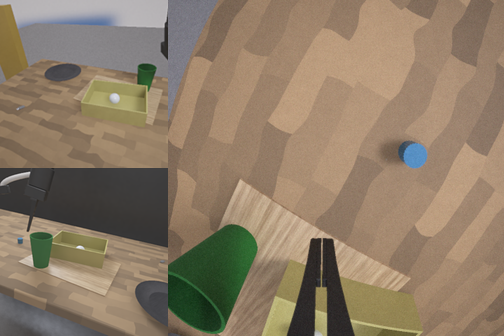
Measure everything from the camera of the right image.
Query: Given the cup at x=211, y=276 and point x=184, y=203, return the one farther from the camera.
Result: Point x=184, y=203.
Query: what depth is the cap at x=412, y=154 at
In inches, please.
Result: ~6.5 inches.
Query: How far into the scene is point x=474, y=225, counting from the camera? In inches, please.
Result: ~7.7 inches.
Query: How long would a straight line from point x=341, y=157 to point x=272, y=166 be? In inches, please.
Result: ~2.4 inches.
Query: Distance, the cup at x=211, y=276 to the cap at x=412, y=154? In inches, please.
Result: ~6.8 inches.
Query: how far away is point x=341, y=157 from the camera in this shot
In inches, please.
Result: ~7.4 inches.
